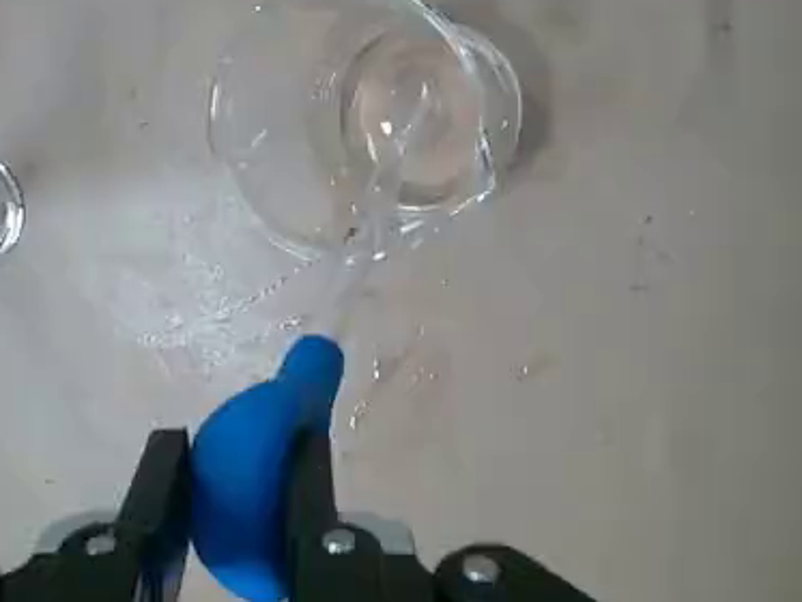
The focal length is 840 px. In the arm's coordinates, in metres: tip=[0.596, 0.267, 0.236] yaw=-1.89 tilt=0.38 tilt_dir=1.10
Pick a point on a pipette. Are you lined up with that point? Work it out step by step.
Pipette: at (248, 486)
Spot straight below the gripper: (243, 471)
Gap right in the picture ≈ 0.007 m
Gap up in the picture ≈ 0.004 m
Picture right, in the arm's axes = (cos(yaw), sin(yaw)) = (cos(-1.89), sin(-1.89)) = (-0.314, -0.949)
Picture up, in the arm's axes = (-sin(yaw), cos(yaw)) = (0.949, -0.314)
Move = gap right × picture right + gap up × picture up = 0.007 × (-0.314, -0.949) + 0.004 × (0.949, -0.314) = (0.002, -0.008) m
New position = tip + move = (0.596, 0.267) + (0.002, -0.008) = (0.598, 0.259) m
Distance to move = √(0.002² + (-0.008)²) = 0.008 m
Lined up (within 0.02 m)? 0.008 < 0.02, so yes
